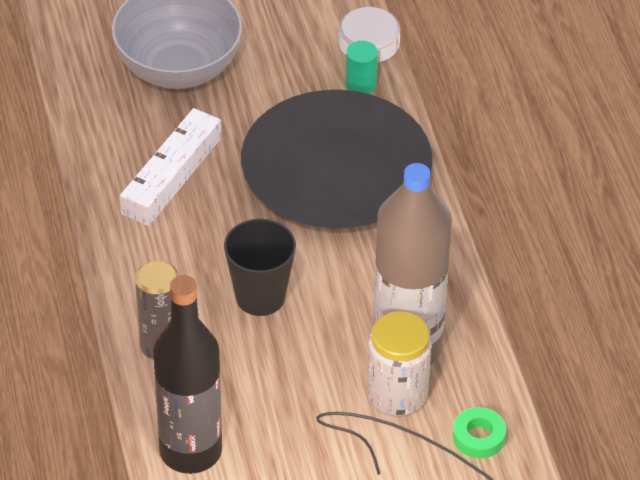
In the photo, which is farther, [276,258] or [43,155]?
[43,155]

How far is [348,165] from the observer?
331.5cm

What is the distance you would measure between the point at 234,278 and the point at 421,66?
1.51 metres

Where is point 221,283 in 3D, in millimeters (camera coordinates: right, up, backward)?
(-125, -55, -3181)

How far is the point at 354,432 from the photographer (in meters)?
3.02

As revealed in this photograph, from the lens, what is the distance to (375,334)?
2.97 meters

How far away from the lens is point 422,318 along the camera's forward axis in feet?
9.90

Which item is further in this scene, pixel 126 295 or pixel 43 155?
pixel 43 155

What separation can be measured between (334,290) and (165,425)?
0.35 m

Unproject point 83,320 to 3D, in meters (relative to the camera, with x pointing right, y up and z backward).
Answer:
(-0.391, -0.133, -4.127)

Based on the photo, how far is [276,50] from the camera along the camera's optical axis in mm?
3466

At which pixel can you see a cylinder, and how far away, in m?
[361, 67], 3.369 m

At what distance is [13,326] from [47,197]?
0.29 m

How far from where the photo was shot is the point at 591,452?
3957 mm

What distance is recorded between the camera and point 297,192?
328.2 cm

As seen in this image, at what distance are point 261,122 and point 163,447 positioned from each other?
561 millimetres

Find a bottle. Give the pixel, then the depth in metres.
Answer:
(187, 385), 2.854 metres

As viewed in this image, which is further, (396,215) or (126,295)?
(126,295)

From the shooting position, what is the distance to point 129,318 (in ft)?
10.30
